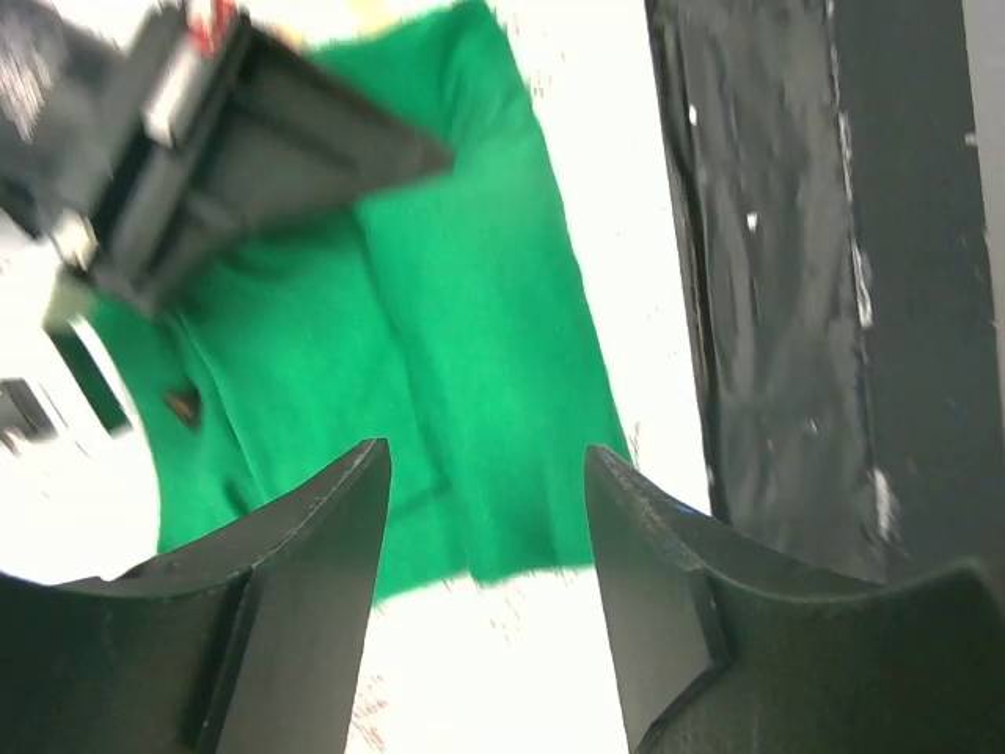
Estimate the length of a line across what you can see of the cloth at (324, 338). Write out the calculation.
Physical size ≈ 18.7 cm
Opposite edges: (132, 393), (577, 267)
Apparent size = sqrt((577 - 132)^2 + (393 - 267)^2) = 462 px
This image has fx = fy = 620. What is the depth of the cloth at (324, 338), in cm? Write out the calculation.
Depth = focal length * physical size / apparent size = 620 * 18.7 / 462 = 25.1 cm
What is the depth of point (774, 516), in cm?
25.9
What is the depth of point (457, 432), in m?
0.240
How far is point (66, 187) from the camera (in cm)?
17.3
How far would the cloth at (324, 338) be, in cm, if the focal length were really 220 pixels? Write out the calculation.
Depth = focal length * physical size / apparent size = 220 * 18.7 / 462 = 8.9 cm
